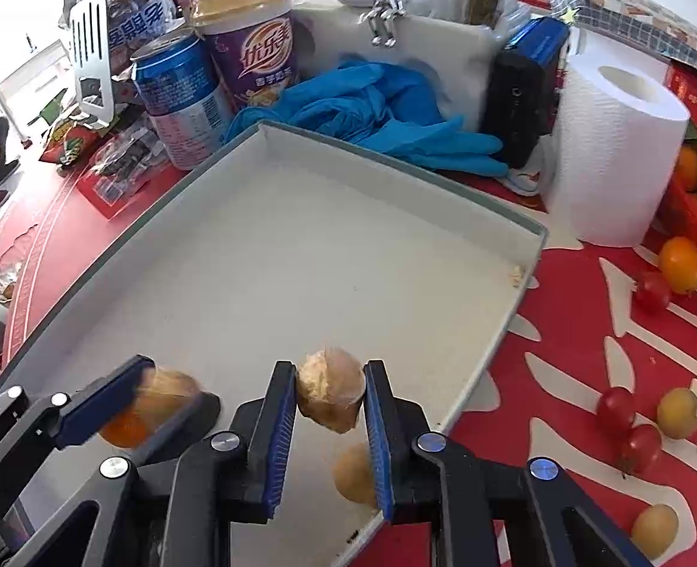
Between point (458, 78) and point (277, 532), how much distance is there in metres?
0.274

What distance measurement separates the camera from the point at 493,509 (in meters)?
0.066

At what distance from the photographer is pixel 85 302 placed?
0.620ft

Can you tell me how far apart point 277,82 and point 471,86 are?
147 mm

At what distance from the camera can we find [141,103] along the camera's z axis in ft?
0.966

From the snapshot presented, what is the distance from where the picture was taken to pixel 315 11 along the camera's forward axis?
0.230 meters

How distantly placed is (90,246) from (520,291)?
30.9 centimetres

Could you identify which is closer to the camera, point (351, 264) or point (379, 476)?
point (379, 476)

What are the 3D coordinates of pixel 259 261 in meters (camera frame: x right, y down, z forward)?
(-0.052, -0.013, 0.213)

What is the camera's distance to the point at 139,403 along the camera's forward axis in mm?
140

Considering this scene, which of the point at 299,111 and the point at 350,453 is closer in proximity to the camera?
the point at 350,453

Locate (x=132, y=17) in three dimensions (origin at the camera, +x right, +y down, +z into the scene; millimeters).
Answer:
(-235, -295, 276)

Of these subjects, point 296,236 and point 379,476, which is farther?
point 296,236

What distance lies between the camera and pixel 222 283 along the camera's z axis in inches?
8.16

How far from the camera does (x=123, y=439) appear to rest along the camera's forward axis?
0.139m

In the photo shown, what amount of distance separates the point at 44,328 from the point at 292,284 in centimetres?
16.0

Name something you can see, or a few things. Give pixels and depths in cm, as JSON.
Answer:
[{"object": "can", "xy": [181, 98], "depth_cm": 22.3}, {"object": "cup", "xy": [252, 42], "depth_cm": 21.7}, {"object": "paper roll", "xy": [612, 155], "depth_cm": 14.9}, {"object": "yellow fruit", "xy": [355, 472], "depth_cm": 12.5}]

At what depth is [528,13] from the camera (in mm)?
222
